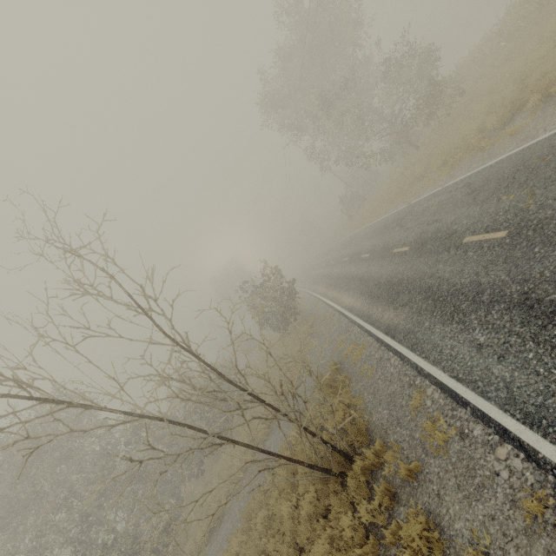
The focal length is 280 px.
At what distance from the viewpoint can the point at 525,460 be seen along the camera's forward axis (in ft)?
12.3

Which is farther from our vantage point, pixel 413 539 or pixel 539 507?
pixel 413 539

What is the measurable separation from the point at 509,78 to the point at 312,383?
18155mm

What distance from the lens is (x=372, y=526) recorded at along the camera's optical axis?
5297 mm

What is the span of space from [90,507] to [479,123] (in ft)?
86.7

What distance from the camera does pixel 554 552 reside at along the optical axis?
3029 mm

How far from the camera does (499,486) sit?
3.85 m

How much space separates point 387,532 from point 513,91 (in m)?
16.5

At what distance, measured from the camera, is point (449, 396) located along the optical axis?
5.45 metres

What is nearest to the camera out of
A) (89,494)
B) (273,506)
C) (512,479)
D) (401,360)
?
(512,479)

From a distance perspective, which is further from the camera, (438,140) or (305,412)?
(438,140)

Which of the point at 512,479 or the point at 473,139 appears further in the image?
the point at 473,139

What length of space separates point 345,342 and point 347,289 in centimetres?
486

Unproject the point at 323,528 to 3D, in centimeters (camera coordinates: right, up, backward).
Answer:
(104, -573, -636)

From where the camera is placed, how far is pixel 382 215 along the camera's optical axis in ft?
69.3

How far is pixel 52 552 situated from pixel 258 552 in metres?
11.4

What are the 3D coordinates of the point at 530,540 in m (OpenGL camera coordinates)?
(2.96, -3.08, -3.26)

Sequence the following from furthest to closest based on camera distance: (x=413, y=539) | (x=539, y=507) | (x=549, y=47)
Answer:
(x=549, y=47) > (x=413, y=539) > (x=539, y=507)

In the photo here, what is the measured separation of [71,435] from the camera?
47.5 feet

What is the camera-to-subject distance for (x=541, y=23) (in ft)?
45.9

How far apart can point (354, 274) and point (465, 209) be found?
8.24 meters

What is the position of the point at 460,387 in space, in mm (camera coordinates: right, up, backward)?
(3425, -2058, -5207)
